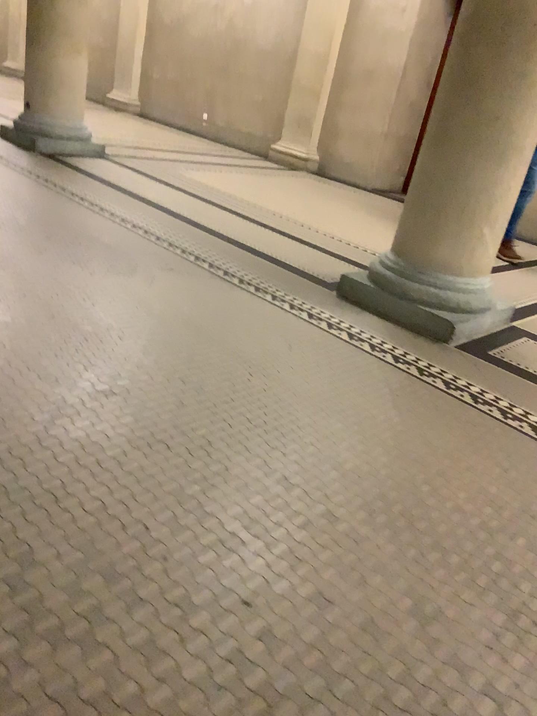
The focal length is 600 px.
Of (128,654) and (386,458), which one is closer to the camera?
(128,654)

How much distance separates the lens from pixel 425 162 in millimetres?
2957

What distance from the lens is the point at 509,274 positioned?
4277 mm

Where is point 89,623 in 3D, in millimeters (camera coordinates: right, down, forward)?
(-331, 509, 1108)

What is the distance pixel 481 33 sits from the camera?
2656 mm

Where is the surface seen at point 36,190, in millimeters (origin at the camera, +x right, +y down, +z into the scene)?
(-1662, -1151, 4281)

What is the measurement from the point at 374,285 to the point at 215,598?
2.26 meters

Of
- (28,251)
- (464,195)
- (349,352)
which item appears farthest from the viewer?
(28,251)

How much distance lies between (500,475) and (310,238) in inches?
113

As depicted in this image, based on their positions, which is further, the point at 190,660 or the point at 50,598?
the point at 50,598

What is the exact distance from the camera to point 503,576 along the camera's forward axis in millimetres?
1459

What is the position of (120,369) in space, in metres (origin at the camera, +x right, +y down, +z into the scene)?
(-0.50, 0.06, 2.04)

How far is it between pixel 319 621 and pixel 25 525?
667 mm

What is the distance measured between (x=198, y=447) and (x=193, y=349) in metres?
0.65

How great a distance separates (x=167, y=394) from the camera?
6.40ft

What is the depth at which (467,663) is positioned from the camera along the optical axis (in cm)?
121

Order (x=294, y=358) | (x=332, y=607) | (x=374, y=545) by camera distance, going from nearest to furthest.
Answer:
(x=332, y=607)
(x=374, y=545)
(x=294, y=358)

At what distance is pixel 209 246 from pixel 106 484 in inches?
99.1

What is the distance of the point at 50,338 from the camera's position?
7.07 feet

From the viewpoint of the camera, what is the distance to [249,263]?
3.60m

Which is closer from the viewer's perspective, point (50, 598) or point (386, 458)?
point (50, 598)

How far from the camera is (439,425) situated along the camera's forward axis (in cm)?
214

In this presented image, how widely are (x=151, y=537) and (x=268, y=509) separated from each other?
1.04ft
